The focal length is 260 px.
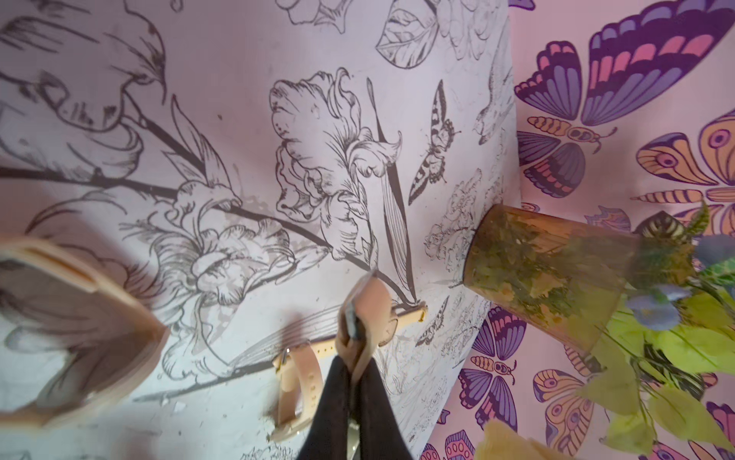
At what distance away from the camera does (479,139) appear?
299 mm

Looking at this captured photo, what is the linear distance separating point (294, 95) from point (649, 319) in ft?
1.28

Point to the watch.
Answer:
(358, 314)

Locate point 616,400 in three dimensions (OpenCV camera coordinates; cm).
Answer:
(25.1, 15.7, 24.7)

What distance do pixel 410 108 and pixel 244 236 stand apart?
0.476 ft

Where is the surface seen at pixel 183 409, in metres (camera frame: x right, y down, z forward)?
(-0.092, 0.093, 0.138)

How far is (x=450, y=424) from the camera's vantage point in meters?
0.67

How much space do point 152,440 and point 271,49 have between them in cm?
18.8

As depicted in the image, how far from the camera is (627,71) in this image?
0.28 meters

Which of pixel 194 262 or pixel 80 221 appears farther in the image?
pixel 194 262

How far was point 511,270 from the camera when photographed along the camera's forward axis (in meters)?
0.37

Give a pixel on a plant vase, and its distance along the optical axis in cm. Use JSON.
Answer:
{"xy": [548, 270], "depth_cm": 34.5}

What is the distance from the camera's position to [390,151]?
0.629ft

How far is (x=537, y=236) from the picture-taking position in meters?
0.36

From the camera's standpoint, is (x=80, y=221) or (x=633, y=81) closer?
(x=80, y=221)

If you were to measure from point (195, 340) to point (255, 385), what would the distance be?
61 millimetres

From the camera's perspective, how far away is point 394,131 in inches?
7.41

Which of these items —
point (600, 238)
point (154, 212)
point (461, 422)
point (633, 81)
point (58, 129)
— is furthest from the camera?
point (461, 422)

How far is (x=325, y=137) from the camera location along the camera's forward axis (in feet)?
0.48
